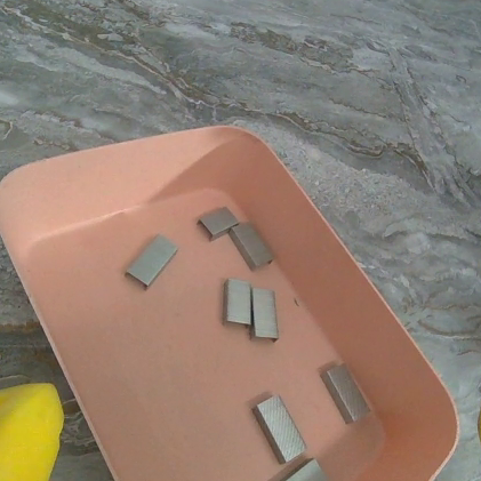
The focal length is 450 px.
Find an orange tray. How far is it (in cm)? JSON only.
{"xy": [168, 381], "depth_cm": 19.2}
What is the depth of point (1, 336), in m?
0.179
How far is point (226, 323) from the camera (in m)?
0.216
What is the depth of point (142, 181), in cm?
22.1
